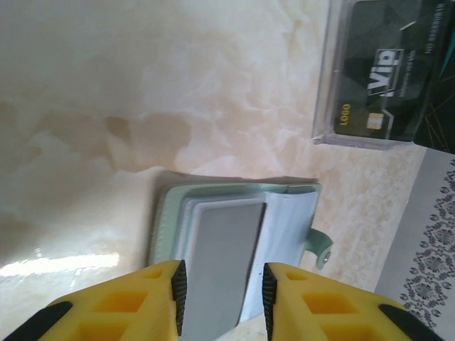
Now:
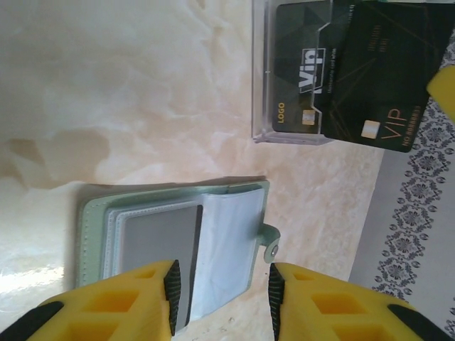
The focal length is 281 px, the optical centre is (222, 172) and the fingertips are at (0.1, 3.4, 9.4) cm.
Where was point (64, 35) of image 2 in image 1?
[168, 13]
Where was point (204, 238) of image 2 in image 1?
[263, 237]
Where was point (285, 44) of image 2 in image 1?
[358, 43]
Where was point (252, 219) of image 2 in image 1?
[304, 222]
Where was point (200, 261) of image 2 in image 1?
[256, 260]
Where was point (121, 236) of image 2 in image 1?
[196, 227]
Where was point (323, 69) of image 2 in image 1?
[397, 71]
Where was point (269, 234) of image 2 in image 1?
[317, 239]
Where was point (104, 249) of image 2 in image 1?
[178, 240]
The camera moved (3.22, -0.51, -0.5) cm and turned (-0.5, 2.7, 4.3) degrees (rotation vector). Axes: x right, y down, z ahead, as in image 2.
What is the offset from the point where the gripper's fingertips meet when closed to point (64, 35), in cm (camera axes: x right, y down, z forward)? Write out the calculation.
Match in image 1: (168, 13)
Lens distortion: small
Corrected for the turn = (168, 13) rotated by (0.5, -2.7, -4.3) degrees = (142, 13)
Disparity in x = 142 - 64 = 78 px
Pixels from centre = 142 - 222 = -80 px
Depth = (focal length * move right - pixels from centre * move ahead) / disparity = (281 * 3.22 - (-80) * (-0.5)) / 78 = (904.82 - 40) / 78 = 864.82 / 78 = 11.1 cm
Right of the camera: about -6.4 cm
Down from the camera: about -5.5 cm
Offset = (right, down, depth) - fingertips = (-6.4, -5.5, 11.1) - (0.1, 3.4, 9.4) = (-6.5, -8.9, 1.7) cm
Is that point where the fingertips would close? no
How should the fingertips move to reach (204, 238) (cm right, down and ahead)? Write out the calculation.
Match in image 1: (263, 237)
Lens distortion: small
Corrected for the turn = (263, 237) rotated by (0.5, -2.7, -4.3) degrees = (254, 231)
Disparity in x = 254 - 204 = 50 px
Pixels from centre = 254 - 222 = 32 px
Depth = (focal length * move right - pixels from centre * move ahead) / disparity = (281 * 3.22 - 32 * (-0.5)) / 50 = (904.82 - (-16)) / 50 = 920.82 / 50 = 18.4 cm
Right of the camera = (x - centre x) * depth / focal length = (204 - 222) * 18.4 / 281 = -1.2 cm
Down from the camera = (y - centre y) * depth / focal length = (238 - 172) * 18.4 / 281 = 4.3 cm
Offset = (right, down, depth) - fingertips = (-1.2, 4.3, 18.4) - (0.1, 3.4, 9.4) = (-1.3, 0.9, 9.0) cm
Is that point where the fingertips would close? no
